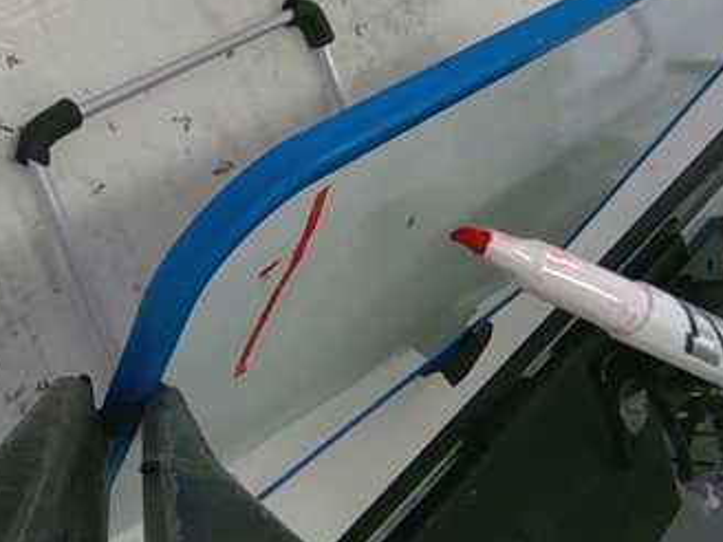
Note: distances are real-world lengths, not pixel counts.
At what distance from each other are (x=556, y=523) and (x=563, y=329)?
100mm

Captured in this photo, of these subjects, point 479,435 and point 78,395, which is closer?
point 78,395

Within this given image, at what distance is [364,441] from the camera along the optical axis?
40.7cm

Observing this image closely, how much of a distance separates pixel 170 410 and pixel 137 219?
20.7 centimetres

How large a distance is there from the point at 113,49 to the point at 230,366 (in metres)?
0.186

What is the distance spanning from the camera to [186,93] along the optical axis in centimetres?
33.9

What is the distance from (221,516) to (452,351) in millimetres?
346

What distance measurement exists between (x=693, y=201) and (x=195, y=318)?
22.72 inches

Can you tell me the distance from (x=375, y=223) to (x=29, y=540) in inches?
4.05

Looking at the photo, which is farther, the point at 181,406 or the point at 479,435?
the point at 479,435

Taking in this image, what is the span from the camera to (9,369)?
0.278 meters

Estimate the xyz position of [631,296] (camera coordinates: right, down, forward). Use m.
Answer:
(0.041, 0.004, 0.161)

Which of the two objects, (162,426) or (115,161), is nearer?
(162,426)

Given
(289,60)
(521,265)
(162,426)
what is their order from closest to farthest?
(162,426) < (521,265) < (289,60)

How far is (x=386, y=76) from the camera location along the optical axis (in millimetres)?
427

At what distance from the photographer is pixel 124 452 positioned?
0.446 feet

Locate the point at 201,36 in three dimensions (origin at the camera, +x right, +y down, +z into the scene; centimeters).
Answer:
(-5.9, -8.6, 34.7)

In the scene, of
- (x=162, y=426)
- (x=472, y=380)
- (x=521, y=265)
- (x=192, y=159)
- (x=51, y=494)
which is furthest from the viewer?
(x=472, y=380)

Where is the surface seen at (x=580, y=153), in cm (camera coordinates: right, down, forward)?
(5.7, -3.1, 27.5)

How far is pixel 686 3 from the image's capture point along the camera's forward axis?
0.235m

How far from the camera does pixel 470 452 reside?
0.470 meters

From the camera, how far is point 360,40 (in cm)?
41.6

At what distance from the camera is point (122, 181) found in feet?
1.034
